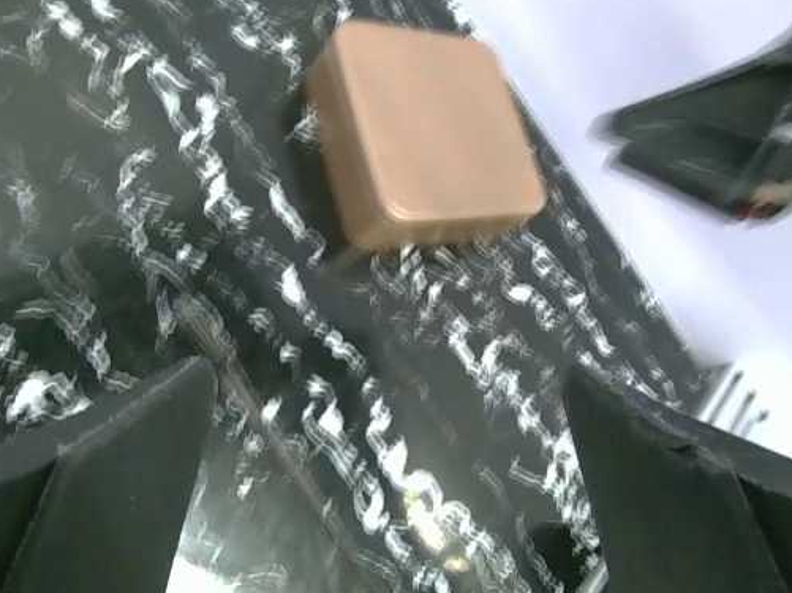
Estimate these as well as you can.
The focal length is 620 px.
Tell me the gap between the fingertips and the brown box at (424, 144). 395 millimetres
